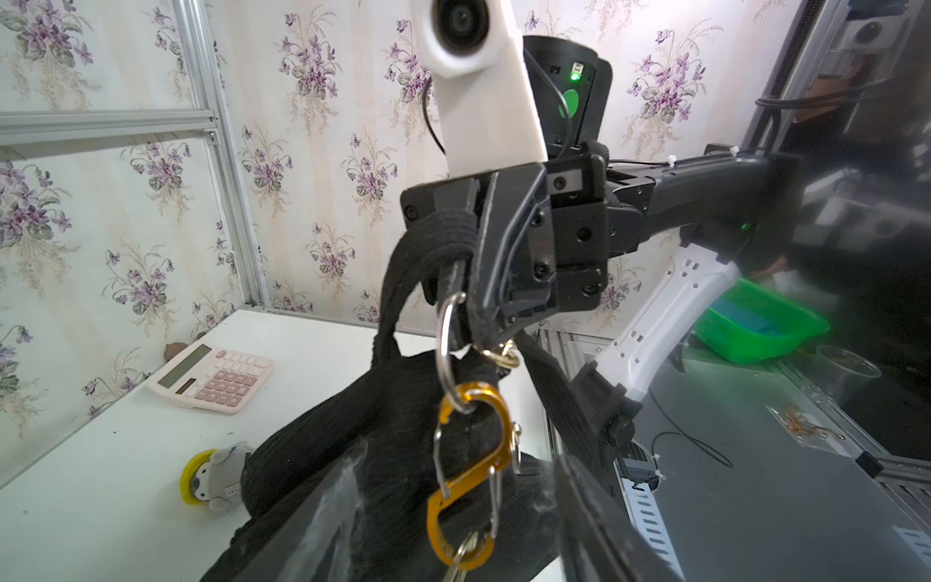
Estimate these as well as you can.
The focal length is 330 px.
<question>Would the test x > width / 2 evaluate to true for the soft toy at (211, 474)?</question>
<answer>No</answer>
<question>If the soft toy at (211, 474) were shoved to the right across the picture, would it head toward the edge or the middle?</question>
<answer>The middle</answer>
<question>If I poke the pink calculator at (211, 379) on its right side, will it slide toward the centre of the photo?</question>
<answer>No</answer>
